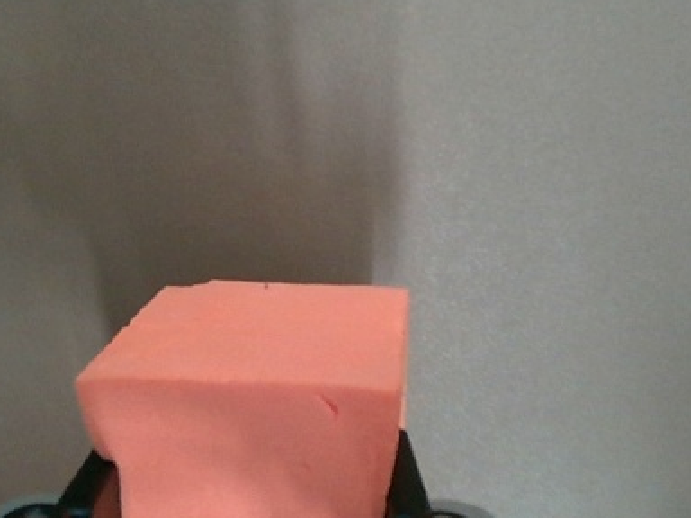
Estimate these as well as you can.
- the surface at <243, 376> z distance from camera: 12.9 centimetres
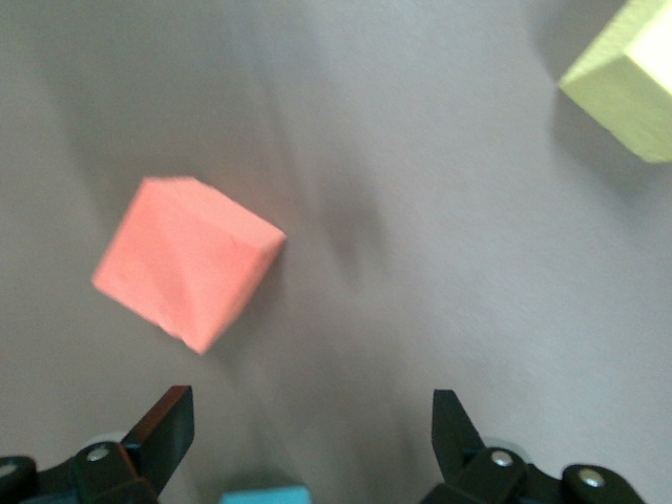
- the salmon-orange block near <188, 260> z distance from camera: 18.6 centimetres
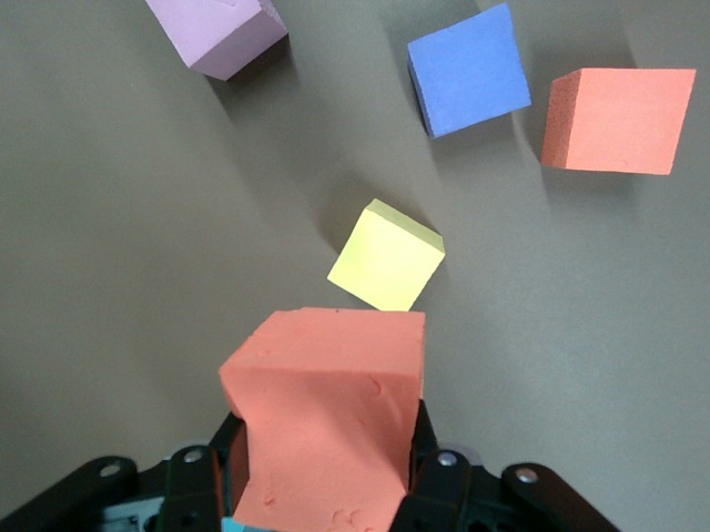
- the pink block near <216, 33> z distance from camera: 27.3 centimetres
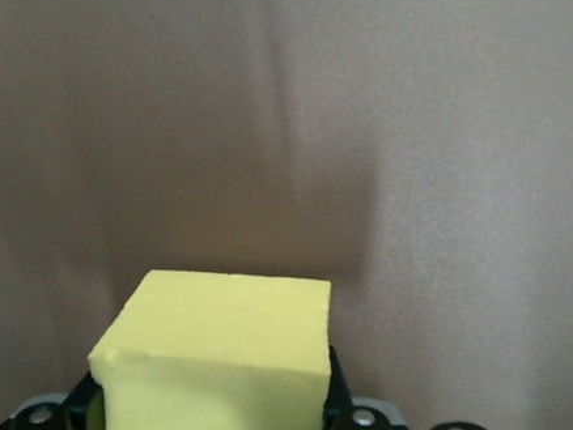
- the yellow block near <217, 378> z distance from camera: 12.6 centimetres
